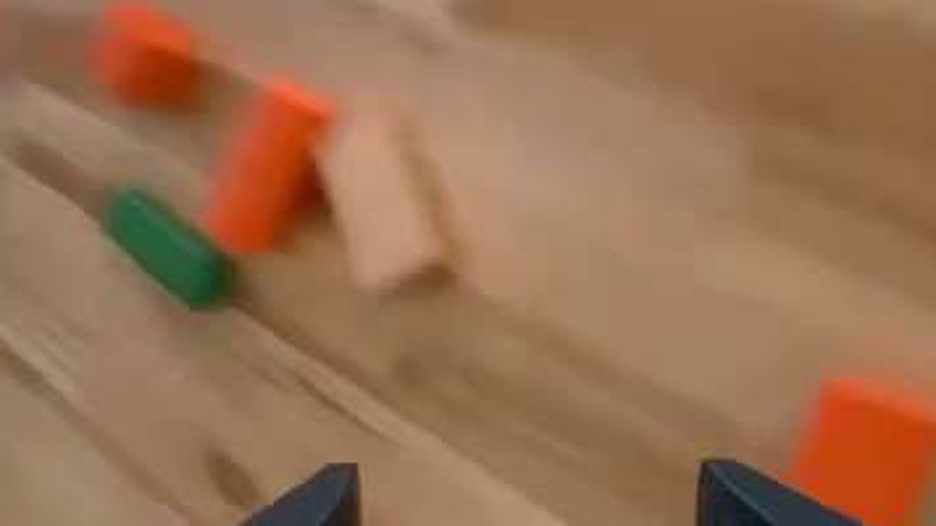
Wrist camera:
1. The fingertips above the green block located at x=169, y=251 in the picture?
No.
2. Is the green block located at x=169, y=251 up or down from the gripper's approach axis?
Go down.
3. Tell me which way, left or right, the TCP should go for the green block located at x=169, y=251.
Confirmed: left.
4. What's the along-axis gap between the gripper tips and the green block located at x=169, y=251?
Still 24.7 centimetres.
